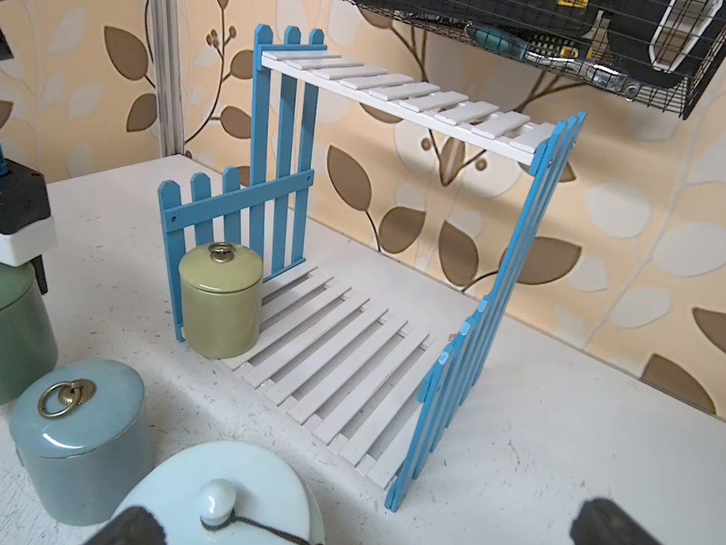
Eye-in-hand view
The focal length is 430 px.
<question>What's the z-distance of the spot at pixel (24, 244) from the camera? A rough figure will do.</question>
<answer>Around 25 cm.</answer>
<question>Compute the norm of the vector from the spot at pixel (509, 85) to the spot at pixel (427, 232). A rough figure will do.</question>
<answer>Around 23 cm.</answer>
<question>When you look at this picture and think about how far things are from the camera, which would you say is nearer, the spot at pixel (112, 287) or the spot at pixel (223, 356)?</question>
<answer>The spot at pixel (223, 356).</answer>
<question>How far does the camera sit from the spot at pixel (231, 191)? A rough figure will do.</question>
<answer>Around 47 cm.</answer>
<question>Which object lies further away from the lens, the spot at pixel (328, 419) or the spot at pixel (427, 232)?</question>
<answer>The spot at pixel (427, 232).</answer>
